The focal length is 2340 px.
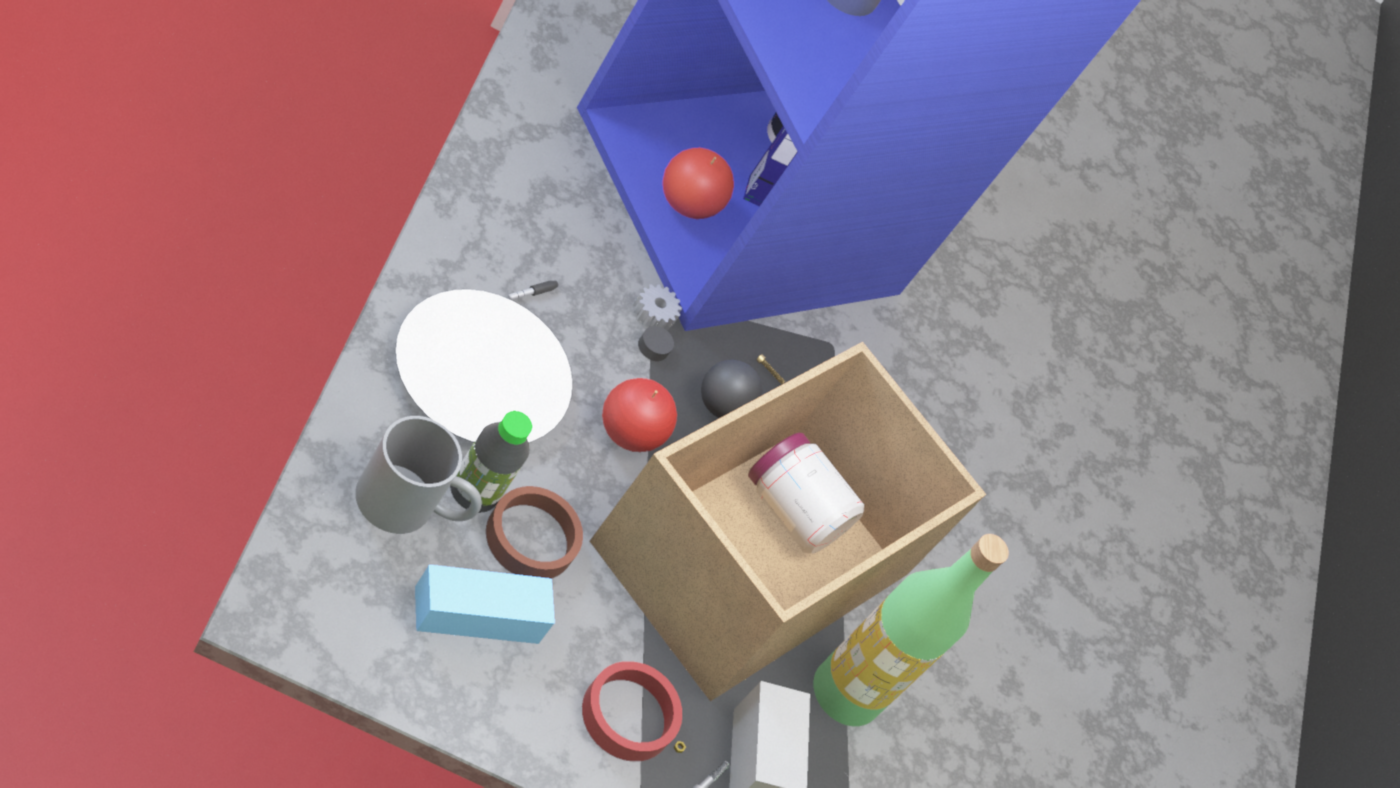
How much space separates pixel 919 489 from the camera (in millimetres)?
2388

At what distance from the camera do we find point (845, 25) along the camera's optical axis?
2.41 m

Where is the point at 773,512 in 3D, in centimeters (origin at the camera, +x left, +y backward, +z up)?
(-7.5, -240.2, -12.2)

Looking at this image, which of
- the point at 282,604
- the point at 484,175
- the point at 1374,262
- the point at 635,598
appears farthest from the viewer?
the point at 1374,262

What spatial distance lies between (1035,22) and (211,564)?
56.83 inches

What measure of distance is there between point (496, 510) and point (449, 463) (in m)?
0.08

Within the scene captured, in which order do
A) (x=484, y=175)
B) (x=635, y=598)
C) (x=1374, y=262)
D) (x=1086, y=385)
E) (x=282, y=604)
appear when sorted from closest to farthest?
(x=282, y=604)
(x=635, y=598)
(x=484, y=175)
(x=1086, y=385)
(x=1374, y=262)

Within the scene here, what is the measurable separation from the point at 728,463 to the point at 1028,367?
47.2 cm

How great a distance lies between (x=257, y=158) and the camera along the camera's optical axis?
3532 mm

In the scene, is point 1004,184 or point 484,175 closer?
point 484,175

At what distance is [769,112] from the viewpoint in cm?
273.6

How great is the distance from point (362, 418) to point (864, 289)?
0.63 meters

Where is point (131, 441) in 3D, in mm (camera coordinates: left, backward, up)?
(774, -3182, -65)

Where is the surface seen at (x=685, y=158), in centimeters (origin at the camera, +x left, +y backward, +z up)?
(1.6, -254.9, 25.7)

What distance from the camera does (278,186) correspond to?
3519 mm

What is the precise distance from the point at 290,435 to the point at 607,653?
1156 millimetres

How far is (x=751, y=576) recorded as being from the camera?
216.1 cm

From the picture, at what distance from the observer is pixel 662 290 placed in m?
2.51

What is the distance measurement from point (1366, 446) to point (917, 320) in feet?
1.84

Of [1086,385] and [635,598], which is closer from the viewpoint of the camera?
[635,598]

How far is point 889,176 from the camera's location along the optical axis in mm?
2399

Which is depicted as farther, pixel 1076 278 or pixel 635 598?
pixel 1076 278

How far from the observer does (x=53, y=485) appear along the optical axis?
309.9cm
